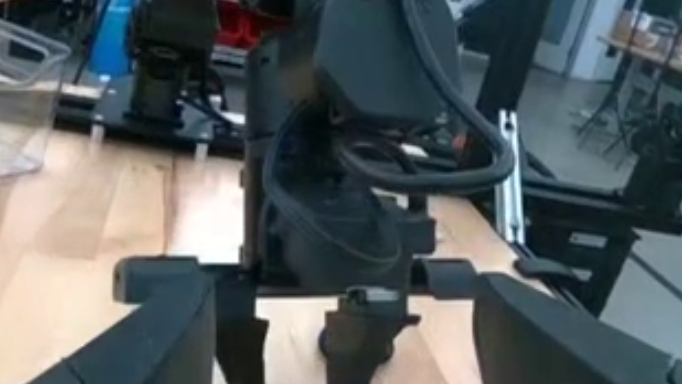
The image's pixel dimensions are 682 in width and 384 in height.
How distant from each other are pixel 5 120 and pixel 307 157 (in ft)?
1.194

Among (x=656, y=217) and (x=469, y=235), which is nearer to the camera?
(x=469, y=235)

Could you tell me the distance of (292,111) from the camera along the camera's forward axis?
0.307 metres

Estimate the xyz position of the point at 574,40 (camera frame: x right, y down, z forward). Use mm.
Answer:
(1409, -920, 4451)

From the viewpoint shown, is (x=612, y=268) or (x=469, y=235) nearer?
(x=469, y=235)

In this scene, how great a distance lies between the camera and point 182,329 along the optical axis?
0.084 metres

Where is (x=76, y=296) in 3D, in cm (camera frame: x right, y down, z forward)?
(-16.9, 6.7, 44.3)

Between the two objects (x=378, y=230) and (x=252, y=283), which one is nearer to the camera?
(x=378, y=230)

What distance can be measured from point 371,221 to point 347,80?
6.9cm

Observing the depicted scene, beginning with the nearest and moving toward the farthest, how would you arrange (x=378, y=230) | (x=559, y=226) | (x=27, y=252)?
1. (x=378, y=230)
2. (x=27, y=252)
3. (x=559, y=226)

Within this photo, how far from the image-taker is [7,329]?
0.393 m

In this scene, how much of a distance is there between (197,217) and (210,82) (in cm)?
23.7

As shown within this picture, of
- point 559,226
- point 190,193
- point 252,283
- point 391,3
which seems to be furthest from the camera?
point 559,226

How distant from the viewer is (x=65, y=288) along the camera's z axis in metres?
0.448

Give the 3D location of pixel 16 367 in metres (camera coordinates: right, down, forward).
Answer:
(-0.172, 0.093, 0.365)

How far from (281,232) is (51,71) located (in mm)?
359

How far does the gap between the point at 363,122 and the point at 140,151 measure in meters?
0.485

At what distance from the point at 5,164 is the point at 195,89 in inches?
9.69

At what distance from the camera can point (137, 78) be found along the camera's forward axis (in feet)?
2.411

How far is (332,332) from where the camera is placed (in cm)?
37.7

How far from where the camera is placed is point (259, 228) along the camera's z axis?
34.3cm

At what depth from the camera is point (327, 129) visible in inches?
12.11

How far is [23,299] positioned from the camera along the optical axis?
42.5 cm
